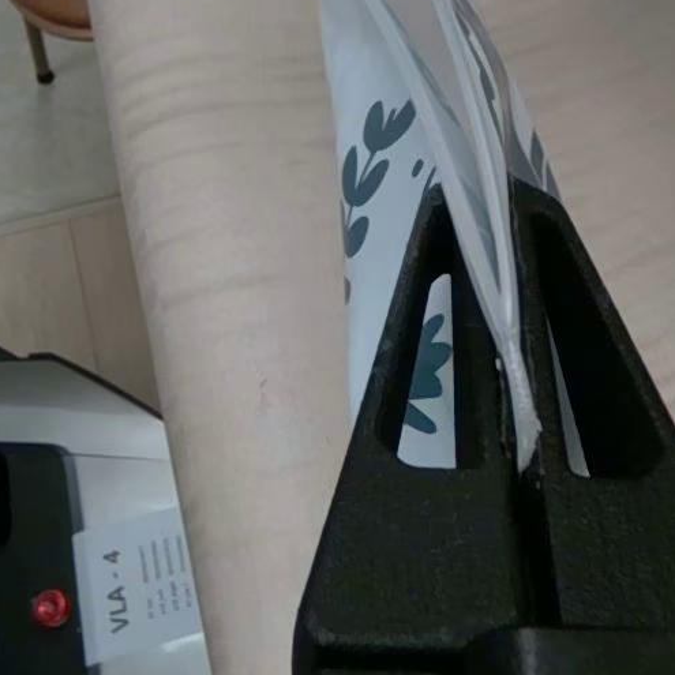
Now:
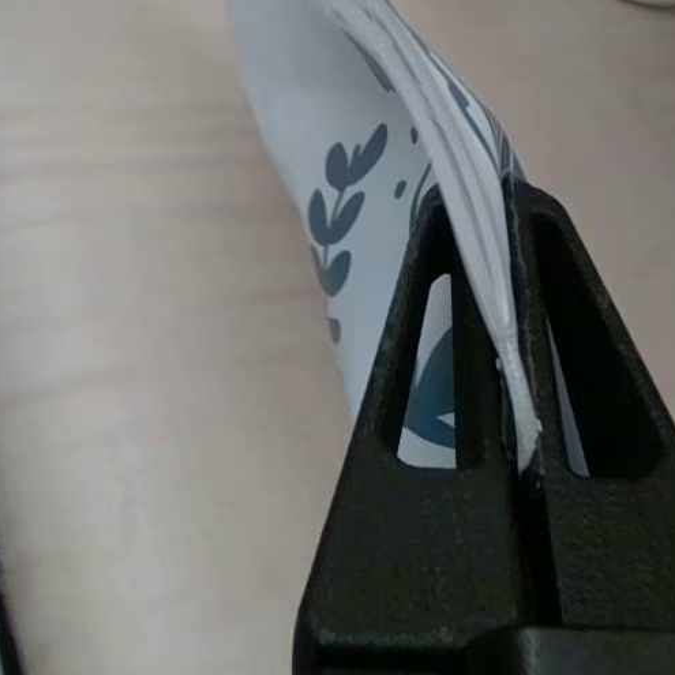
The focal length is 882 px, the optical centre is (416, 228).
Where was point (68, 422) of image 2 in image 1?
[219, 316]
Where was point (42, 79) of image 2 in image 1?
[210, 33]
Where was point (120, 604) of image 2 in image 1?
[253, 465]
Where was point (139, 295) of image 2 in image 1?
[283, 213]
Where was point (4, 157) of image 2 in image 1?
[178, 99]
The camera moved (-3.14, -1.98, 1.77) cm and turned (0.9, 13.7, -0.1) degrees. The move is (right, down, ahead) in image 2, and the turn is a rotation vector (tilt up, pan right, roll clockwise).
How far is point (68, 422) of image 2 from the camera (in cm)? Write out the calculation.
Same point in image 1: (219, 316)
Lens distortion: small
Without the rotation = (219, 316) rotated by (-0.9, -13.7, 0.1) degrees = (-21, 338)
Disparity in x = -21 - 68 = -89 px
Pixels from centre = -21 - 416 = -437 px
Depth = (focal length * move right - pixels from centre * move ahead) / disparity = (882 * (-3.14) - (-437) * 1.77) / (-89) = (-2769.48 - (-773.49)) / (-89) = -1995.99 / (-89) = 22.4 cm
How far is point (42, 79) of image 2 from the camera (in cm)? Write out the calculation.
Same point in image 1: (210, 33)
Lens distortion: small
Without the rotation = (210, 33) rotated by (-0.9, -13.7, 0.1) degrees = (-29, 30)
Disparity in x = -29 - 42 = -71 px
Pixels from centre = -29 - 416 = -445 px
Depth = (focal length * move right - pixels from centre * move ahead) / disparity = (882 * (-3.14) - (-445) * 1.77) / (-71) = (-2769.48 - (-787.65)) / (-71) = -1981.83 / (-71) = 27.9 cm
